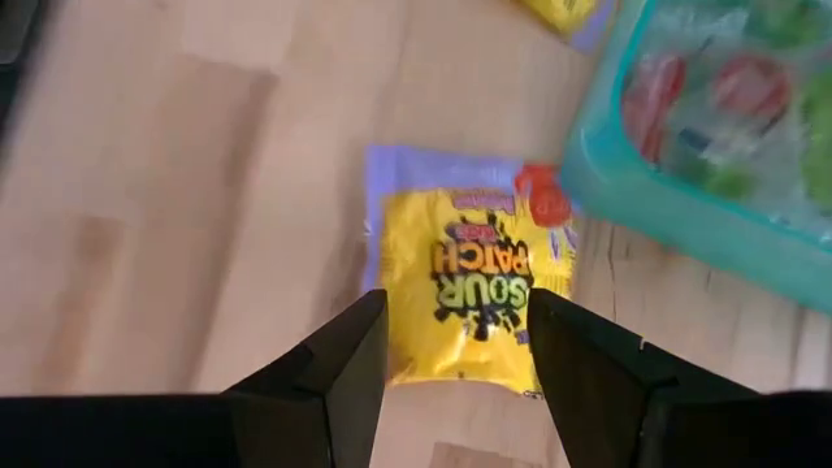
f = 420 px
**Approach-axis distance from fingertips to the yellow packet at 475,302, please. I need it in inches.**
1.0 inches.

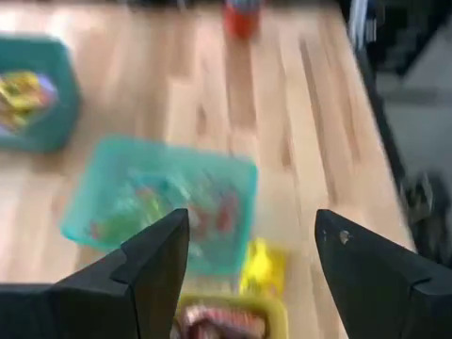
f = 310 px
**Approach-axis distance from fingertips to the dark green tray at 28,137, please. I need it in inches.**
10.0 inches.

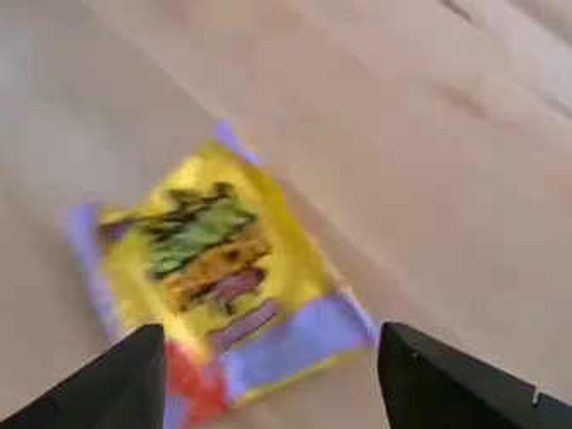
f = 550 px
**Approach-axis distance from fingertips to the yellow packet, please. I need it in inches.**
2.3 inches.

